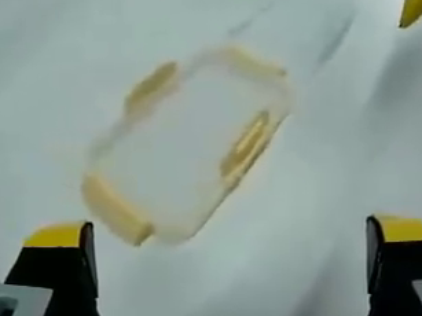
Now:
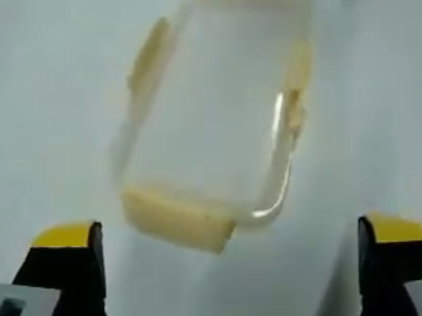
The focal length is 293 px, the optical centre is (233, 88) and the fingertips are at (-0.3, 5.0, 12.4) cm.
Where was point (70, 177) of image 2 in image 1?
[55, 155]
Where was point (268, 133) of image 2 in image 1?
[206, 180]
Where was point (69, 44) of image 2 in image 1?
[100, 52]
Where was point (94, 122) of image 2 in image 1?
[89, 121]
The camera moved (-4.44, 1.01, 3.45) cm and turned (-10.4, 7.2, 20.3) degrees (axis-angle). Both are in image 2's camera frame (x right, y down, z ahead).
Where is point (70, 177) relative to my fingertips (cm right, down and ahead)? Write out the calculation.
Match in image 1: (55, 155)
Lens distortion: too large to triangulate
Depth ≈ 17.2 cm
Right of the camera ≈ -11.2 cm
Down from the camera ≈ 6.2 cm
From the fingertips = (right, down, depth) − fingertips = (-11.2, 6.2, 17.2) − (-0.3, 5.0, 12.4) = (-10.9, 1.2, 4.8) cm
Between the fingers? no
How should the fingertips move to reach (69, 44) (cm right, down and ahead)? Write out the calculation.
Match in image 1: (100, 52)
Lens distortion: too large to triangulate
Depth ≈ 24.4 cm
Right of the camera ≈ -15.5 cm
Down from the camera ≈ -4.1 cm
From the fingertips = (right, down, depth) − fingertips = (-15.5, -4.1, 24.4) − (-0.3, 5.0, 12.4) = (-15.2, -9.1, 12.0) cm
Between the fingers? no
